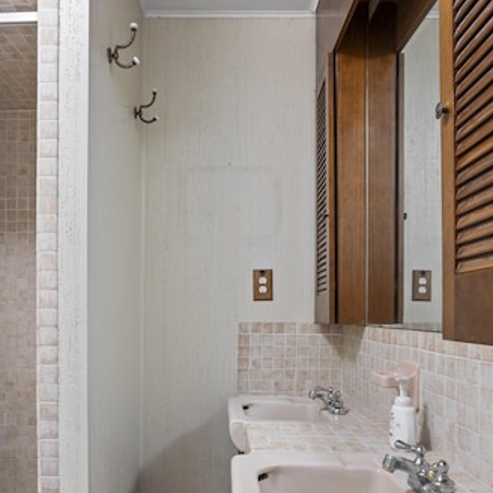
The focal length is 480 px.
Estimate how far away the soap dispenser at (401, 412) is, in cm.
125.4
